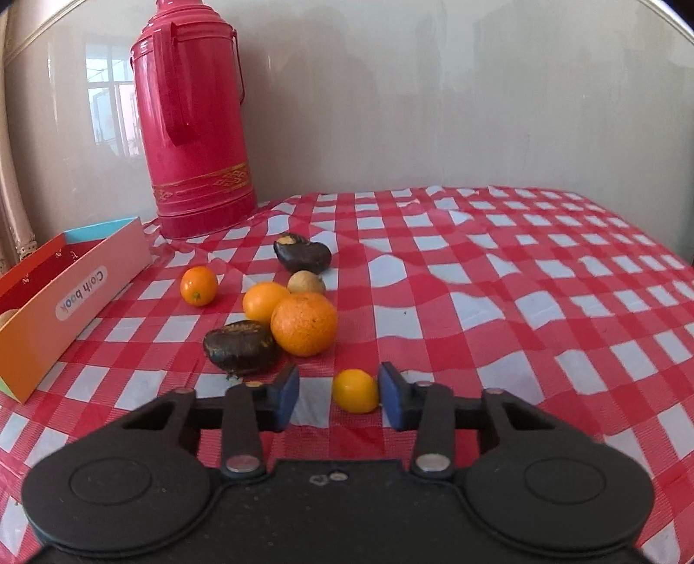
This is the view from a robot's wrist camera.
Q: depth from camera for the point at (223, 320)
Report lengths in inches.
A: around 9 in
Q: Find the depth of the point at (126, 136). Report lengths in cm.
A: around 45 cm
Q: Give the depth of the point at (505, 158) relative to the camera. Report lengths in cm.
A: around 47 cm
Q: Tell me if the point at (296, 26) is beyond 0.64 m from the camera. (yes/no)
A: no
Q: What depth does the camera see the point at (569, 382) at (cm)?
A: around 14 cm
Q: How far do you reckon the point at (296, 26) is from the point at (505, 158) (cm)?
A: around 41 cm
